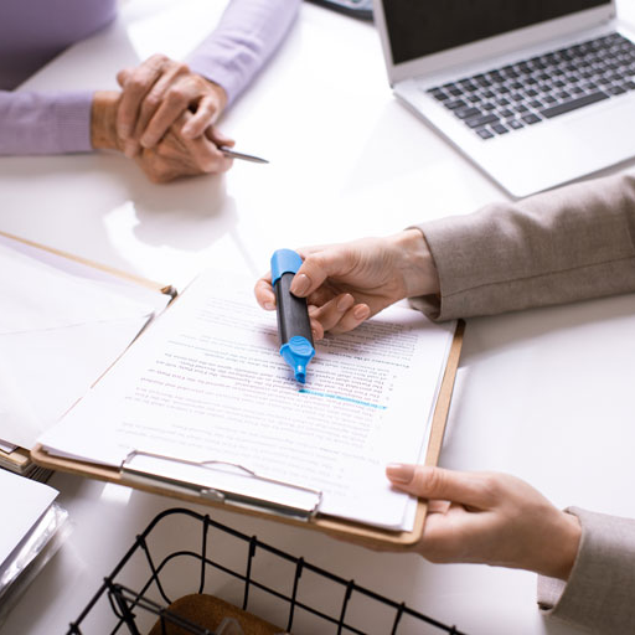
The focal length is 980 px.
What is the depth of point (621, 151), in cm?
88.3
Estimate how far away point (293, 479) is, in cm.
58.5
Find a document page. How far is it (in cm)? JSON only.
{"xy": [263, 403], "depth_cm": 63.8}
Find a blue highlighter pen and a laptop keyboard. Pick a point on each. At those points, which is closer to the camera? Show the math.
Blue highlighter pen: pixel (292, 314), depth ≈ 67.9 cm
Laptop keyboard: pixel (551, 86), depth ≈ 95.2 cm
Compare the depths: 67.9 < 95.2
Closer: blue highlighter pen
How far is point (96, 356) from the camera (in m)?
0.702
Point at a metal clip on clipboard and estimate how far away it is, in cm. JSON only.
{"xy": [222, 485], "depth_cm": 57.9}
